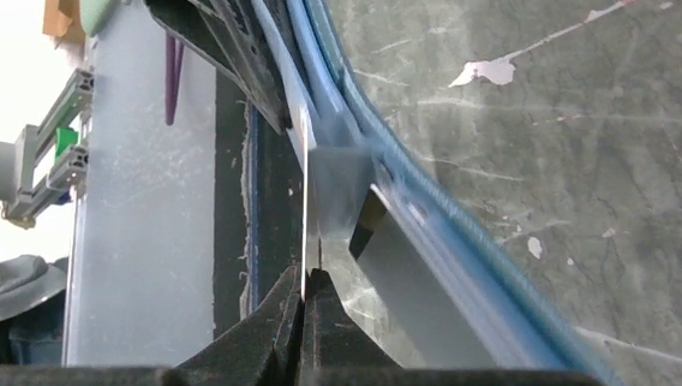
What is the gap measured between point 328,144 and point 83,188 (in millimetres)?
706

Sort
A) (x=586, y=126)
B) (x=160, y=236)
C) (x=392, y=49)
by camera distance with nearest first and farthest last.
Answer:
(x=586, y=126)
(x=392, y=49)
(x=160, y=236)

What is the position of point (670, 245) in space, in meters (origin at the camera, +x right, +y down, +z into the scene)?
(0.109, 0.018, 0.173)

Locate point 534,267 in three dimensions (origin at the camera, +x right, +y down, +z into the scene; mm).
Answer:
(77, 30, 207)

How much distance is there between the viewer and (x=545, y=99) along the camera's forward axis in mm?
216

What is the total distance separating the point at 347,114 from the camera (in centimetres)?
12.9

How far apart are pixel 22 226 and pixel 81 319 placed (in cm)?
49.0

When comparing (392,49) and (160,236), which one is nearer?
(392,49)

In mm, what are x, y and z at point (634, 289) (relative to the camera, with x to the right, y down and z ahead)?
(100, 33, 179)

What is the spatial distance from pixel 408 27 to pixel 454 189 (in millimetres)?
96

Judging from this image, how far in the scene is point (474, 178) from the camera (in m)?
0.24

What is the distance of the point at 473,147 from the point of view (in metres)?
0.24

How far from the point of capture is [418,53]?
10.80 inches

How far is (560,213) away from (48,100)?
275.6cm

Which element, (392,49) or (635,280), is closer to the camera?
(635,280)

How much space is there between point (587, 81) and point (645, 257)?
0.07 m

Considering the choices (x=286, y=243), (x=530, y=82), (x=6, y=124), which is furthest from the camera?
(x=6, y=124)

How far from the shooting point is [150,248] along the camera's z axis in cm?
50.8

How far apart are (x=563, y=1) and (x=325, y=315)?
0.586 ft

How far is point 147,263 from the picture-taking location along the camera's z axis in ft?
1.67

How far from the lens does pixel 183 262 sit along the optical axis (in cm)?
44.4

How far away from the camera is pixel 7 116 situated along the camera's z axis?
2.35 meters

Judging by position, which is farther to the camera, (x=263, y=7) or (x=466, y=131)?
(x=466, y=131)
